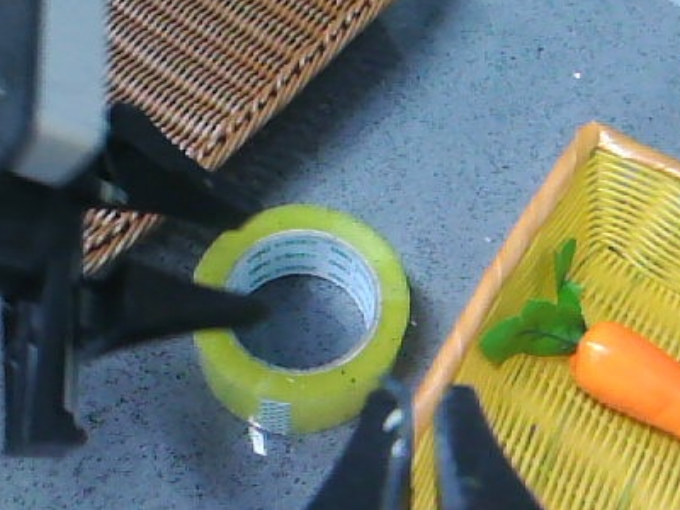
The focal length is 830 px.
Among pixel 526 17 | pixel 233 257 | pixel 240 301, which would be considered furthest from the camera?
pixel 526 17

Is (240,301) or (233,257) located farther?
(233,257)

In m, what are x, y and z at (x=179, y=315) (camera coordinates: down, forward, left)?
(0.021, 0.305, 0.057)

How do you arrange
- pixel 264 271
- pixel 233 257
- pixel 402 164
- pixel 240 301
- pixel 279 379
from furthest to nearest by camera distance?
pixel 402 164, pixel 264 271, pixel 233 257, pixel 279 379, pixel 240 301

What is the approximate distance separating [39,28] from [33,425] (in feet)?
0.391

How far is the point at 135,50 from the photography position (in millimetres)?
535

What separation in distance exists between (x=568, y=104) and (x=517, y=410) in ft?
0.745

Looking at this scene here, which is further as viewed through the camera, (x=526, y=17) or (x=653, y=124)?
(x=526, y=17)

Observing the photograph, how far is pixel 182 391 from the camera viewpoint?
1.464 feet

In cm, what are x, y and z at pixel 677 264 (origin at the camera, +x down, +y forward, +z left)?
(0.6, 46.8, -19.5)

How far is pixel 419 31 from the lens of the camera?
1.891 feet

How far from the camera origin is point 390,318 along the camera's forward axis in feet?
1.378

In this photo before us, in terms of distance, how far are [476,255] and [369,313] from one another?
8.3 centimetres

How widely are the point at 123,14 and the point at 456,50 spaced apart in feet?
0.727

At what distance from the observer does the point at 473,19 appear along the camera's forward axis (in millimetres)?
585

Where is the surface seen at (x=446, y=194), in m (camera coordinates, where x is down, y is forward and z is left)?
(-0.038, 0.513, -0.066)

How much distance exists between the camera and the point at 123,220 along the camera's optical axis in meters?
0.416

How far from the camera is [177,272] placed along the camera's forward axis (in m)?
0.478

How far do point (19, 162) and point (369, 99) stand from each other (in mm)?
338

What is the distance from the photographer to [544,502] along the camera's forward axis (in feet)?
1.363

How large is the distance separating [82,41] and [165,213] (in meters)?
0.118

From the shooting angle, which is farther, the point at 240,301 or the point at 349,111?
the point at 349,111

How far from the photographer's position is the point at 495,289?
407 mm
